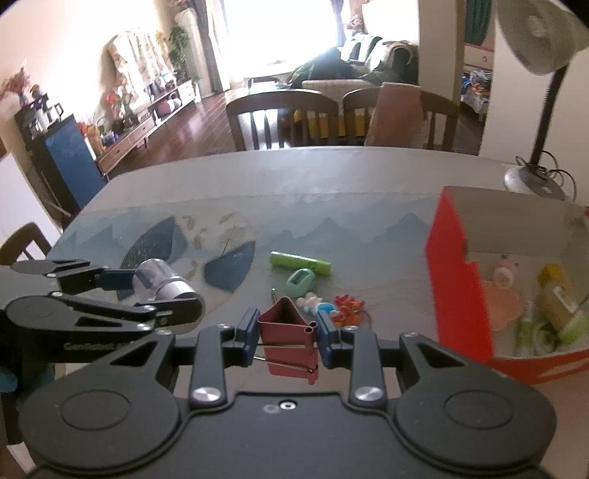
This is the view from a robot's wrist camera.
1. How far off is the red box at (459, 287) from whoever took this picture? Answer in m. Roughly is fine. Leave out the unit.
0.21
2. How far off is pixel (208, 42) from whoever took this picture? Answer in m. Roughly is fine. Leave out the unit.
3.32
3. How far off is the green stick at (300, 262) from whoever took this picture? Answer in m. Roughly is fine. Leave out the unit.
0.34
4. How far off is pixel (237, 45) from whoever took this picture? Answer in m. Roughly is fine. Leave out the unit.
3.49
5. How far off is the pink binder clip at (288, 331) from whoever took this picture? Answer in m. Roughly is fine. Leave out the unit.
0.12
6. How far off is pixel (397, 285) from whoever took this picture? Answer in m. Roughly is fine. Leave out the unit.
0.31
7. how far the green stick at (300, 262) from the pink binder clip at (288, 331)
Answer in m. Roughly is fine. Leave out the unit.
0.22
